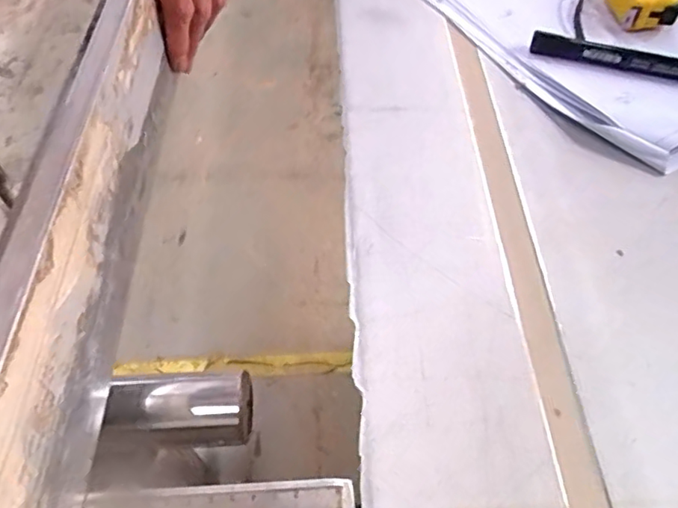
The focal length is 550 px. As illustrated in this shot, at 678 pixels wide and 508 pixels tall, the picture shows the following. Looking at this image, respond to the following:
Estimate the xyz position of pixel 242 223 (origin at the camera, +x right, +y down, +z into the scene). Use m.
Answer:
(-0.252, -0.080, 1.459)

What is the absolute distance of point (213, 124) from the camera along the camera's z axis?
5.009 ft

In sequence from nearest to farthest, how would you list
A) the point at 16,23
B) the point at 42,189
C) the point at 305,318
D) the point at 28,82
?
the point at 42,189 < the point at 305,318 < the point at 28,82 < the point at 16,23

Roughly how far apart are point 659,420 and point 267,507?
0.20 meters

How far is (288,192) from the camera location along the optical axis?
1.49m

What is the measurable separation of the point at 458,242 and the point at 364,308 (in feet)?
0.26

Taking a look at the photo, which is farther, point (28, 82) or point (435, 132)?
point (28, 82)

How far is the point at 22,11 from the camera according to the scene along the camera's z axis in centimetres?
227.6

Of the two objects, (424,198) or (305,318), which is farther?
(305,318)

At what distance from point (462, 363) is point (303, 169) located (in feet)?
4.29

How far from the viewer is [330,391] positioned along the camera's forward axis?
1159 mm

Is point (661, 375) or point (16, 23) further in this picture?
point (16, 23)

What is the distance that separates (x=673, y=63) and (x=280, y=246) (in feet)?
3.63

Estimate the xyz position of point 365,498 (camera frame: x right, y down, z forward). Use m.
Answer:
(0.013, 0.115, 0.257)

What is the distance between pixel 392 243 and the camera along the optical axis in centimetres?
34.2

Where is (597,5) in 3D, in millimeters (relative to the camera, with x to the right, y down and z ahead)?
(240, -231, 493)

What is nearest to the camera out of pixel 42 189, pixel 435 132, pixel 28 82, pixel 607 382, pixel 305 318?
pixel 42 189

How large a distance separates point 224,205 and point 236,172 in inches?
3.87

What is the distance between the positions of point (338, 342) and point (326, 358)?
9.5 centimetres

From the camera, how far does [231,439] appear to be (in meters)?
0.32

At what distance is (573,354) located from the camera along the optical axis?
0.974 ft

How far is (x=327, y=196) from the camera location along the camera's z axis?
4.788 ft

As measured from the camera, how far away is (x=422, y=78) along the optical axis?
0.43 m
